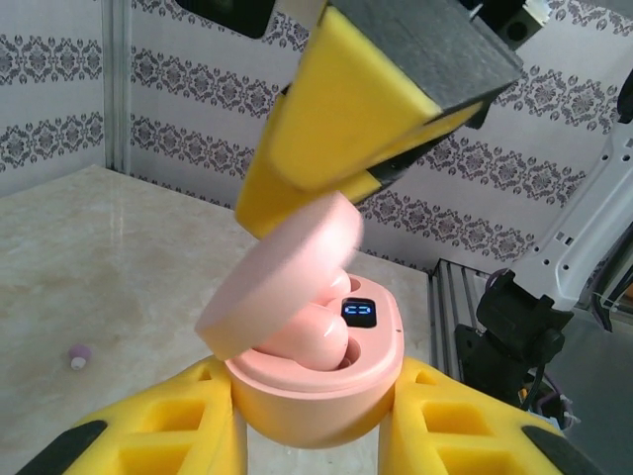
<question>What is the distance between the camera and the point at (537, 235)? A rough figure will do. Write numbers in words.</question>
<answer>seventy-one centimetres</answer>
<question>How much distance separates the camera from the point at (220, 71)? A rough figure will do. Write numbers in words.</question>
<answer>seventy-four centimetres</answer>
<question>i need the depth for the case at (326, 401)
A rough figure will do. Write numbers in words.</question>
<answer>seven centimetres</answer>
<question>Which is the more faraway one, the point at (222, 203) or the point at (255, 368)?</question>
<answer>the point at (222, 203)</answer>
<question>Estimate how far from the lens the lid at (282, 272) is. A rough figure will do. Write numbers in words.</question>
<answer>seven centimetres</answer>
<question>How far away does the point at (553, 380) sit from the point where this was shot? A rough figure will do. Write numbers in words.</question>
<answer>fifty-two centimetres</answer>
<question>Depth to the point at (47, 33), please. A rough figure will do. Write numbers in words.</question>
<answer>sixty-three centimetres</answer>
